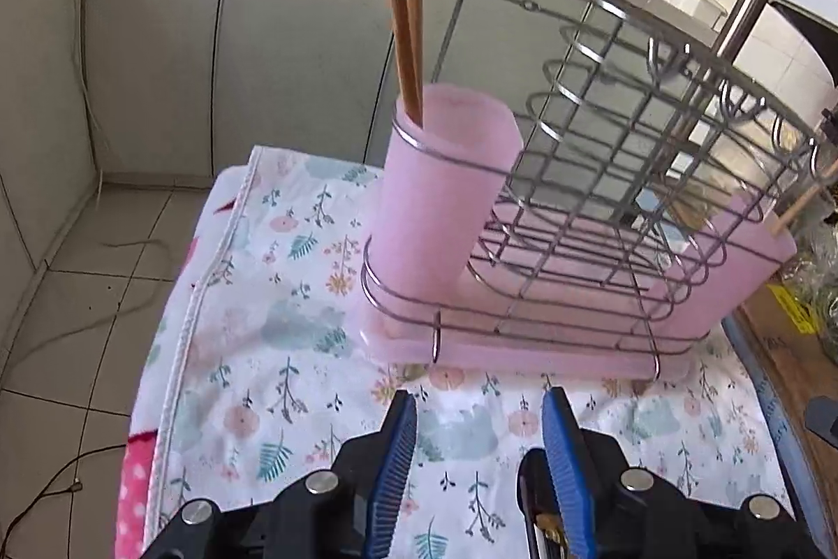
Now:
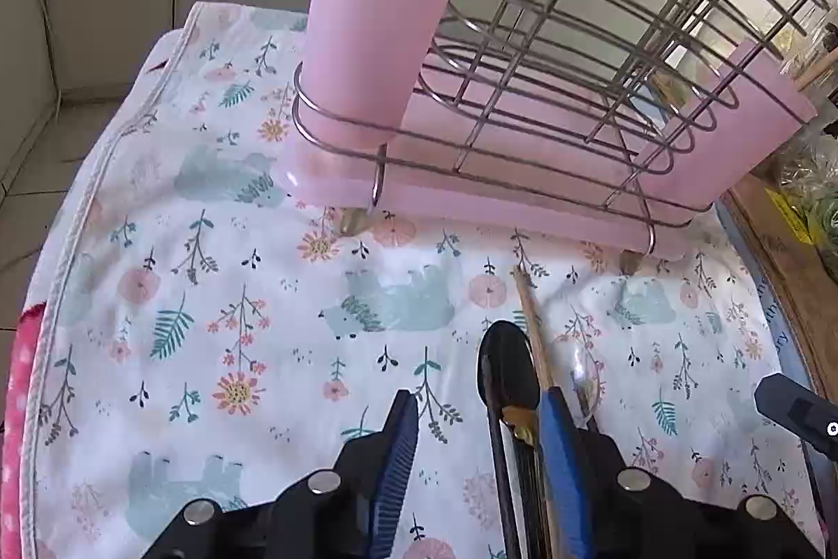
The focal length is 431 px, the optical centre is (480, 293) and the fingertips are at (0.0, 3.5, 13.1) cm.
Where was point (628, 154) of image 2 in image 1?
[639, 290]
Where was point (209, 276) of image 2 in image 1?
[300, 416]
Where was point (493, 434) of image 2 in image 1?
[529, 535]
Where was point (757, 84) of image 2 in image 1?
[739, 246]
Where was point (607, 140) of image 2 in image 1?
[621, 282]
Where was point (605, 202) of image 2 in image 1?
[617, 342]
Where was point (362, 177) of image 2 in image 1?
[423, 340]
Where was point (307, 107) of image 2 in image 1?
[376, 285]
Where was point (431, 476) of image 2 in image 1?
out of view
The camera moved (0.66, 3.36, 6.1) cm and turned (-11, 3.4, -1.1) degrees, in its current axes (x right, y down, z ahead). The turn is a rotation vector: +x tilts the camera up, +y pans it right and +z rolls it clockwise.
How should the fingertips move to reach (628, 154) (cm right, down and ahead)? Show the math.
Match in image 1: (639, 290)
Lens distortion: too large to triangulate
Depth ≈ 28.7 cm
Right of the camera ≈ 10.7 cm
Down from the camera ≈ -10.1 cm
From the fingertips = (right, down, depth) - fingertips = (10.7, -10.1, 28.7) - (0.0, 3.5, 13.1) = (10.7, -13.6, 15.6) cm
Between the fingers? no
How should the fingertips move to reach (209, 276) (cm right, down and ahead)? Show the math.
Match in image 1: (300, 416)
Lens distortion: too large to triangulate
Depth ≈ 17.2 cm
Right of the camera ≈ -12.7 cm
Down from the camera ≈ -0.8 cm
From the fingertips = (right, down, depth) - fingertips = (-12.7, -0.8, 17.2) - (0.0, 3.5, 13.1) = (-12.7, -4.3, 4.1) cm
Between the fingers? no
